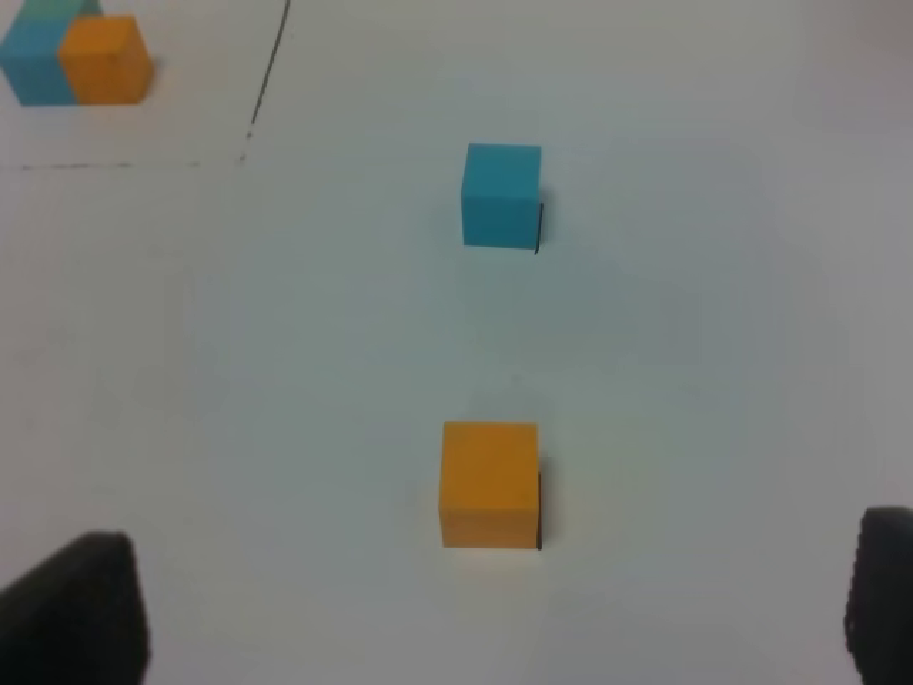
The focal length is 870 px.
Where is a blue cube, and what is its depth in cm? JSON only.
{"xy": [500, 193], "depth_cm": 46.4}
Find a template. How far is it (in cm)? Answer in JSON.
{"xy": [80, 56], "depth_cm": 55.0}
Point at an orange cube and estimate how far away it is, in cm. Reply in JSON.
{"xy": [491, 483], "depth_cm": 35.9}
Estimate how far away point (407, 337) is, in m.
0.454
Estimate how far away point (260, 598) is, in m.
0.368
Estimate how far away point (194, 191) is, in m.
0.527
